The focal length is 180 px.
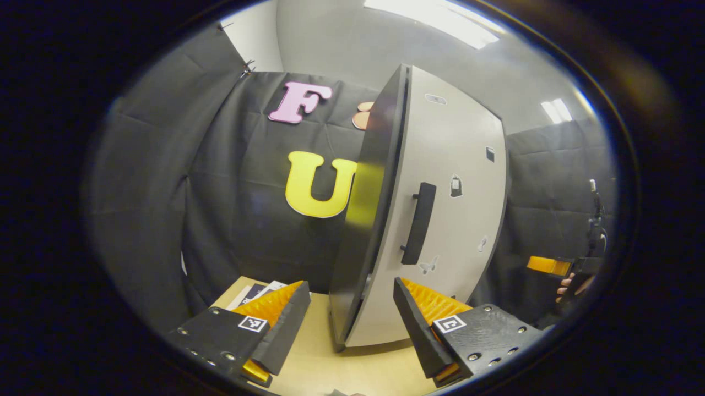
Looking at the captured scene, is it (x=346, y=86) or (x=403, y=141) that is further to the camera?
(x=346, y=86)

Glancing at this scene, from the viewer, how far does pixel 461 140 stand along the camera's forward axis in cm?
31.0

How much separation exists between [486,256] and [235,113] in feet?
4.106

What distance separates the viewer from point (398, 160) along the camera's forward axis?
292 mm

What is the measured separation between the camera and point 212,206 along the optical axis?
629 millimetres

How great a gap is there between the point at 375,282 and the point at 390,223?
124 millimetres

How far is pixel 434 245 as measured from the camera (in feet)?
0.976

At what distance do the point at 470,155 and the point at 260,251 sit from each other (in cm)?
86.7

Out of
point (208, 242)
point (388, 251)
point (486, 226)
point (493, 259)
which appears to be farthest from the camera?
point (493, 259)

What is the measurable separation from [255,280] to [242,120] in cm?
93.3

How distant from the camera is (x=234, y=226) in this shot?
670 millimetres

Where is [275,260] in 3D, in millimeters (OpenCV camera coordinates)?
(-348, 314, 711)

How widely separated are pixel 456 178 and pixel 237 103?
1088 mm

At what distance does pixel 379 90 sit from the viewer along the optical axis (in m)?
0.926

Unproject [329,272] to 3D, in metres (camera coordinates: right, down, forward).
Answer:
(-0.105, 0.383, 0.758)

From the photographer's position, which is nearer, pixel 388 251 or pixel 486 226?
pixel 388 251

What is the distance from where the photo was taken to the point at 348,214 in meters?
0.561

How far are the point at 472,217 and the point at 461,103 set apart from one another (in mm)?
324

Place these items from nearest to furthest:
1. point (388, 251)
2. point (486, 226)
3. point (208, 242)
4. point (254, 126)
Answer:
point (388, 251) → point (486, 226) → point (208, 242) → point (254, 126)

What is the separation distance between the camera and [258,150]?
0.717m

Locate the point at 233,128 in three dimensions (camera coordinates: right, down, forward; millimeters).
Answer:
(-601, -416, 674)

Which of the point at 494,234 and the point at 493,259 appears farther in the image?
the point at 493,259

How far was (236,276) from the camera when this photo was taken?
26.26 inches
